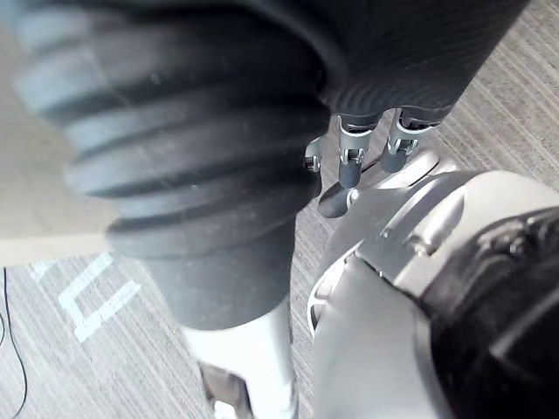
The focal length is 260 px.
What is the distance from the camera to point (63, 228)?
0.255m

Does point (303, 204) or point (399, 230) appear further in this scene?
point (399, 230)

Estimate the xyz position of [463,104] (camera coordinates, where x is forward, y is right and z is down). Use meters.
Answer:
(0.480, 0.349, -0.213)

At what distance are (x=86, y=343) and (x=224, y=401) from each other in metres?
0.877

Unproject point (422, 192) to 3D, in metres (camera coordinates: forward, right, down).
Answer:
(0.095, 0.054, -0.010)

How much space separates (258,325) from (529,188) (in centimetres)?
9.1

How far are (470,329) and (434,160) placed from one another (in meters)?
0.509

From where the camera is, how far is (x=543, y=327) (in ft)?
0.215

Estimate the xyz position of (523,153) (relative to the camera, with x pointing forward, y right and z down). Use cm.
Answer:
(46.5, 44.8, -12.1)

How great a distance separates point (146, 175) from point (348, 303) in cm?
7.5

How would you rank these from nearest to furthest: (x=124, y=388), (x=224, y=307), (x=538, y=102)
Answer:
1. (x=224, y=307)
2. (x=538, y=102)
3. (x=124, y=388)

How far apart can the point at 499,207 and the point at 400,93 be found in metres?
0.047

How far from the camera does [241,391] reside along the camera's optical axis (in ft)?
0.229

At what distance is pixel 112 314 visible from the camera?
700mm

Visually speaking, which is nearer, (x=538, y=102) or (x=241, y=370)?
(x=241, y=370)

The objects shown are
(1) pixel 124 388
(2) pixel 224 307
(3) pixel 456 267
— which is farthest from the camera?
(1) pixel 124 388

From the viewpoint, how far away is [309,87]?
5.5cm

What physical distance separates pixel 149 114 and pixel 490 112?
622 mm

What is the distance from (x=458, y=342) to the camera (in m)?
0.073

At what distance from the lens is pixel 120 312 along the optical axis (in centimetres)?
69.4

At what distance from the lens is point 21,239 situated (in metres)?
0.215

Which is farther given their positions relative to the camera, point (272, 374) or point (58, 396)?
point (58, 396)

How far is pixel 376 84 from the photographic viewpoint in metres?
0.074
